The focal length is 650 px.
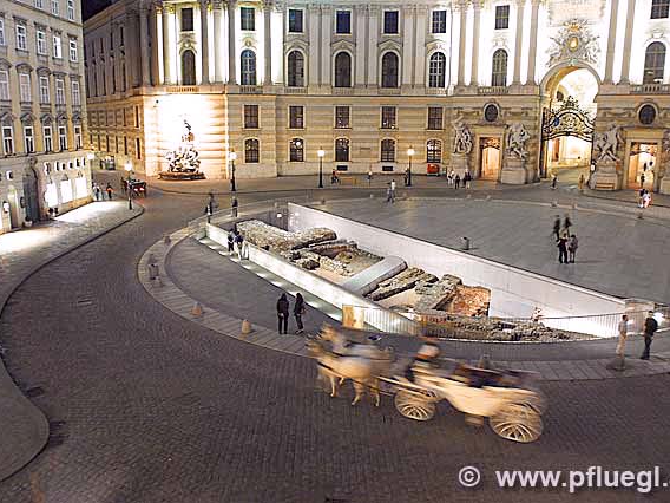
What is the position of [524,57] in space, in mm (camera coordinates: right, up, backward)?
(15954, 16353, -54934)

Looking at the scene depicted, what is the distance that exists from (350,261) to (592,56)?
104ft

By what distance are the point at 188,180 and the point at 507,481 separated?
169ft

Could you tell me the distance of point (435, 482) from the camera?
1192 cm

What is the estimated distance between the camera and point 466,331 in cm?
2192

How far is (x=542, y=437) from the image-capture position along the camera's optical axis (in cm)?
1352

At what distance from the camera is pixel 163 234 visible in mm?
35997

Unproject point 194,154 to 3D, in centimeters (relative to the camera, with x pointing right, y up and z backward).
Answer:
(-1302, 899, -6011)

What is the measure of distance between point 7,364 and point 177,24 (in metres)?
49.9

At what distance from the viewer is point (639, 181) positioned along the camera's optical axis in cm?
5322

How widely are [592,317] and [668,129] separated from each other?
3390 centimetres

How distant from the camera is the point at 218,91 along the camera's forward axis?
2347 inches

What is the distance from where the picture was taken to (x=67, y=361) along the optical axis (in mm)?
17786

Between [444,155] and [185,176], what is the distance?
24233 mm

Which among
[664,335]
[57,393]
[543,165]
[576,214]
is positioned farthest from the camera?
[543,165]

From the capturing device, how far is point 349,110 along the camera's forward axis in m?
62.2

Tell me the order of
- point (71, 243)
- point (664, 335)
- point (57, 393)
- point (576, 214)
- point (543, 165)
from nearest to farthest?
point (57, 393) → point (664, 335) → point (71, 243) → point (576, 214) → point (543, 165)

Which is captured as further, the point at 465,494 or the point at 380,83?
the point at 380,83

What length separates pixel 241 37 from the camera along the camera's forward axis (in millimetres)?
59719

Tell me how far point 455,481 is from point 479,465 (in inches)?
29.7

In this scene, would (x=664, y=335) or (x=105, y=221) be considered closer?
(x=664, y=335)

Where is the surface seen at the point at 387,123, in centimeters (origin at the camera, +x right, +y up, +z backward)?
(502, 1225, -6233)

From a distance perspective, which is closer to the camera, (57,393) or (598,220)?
(57,393)
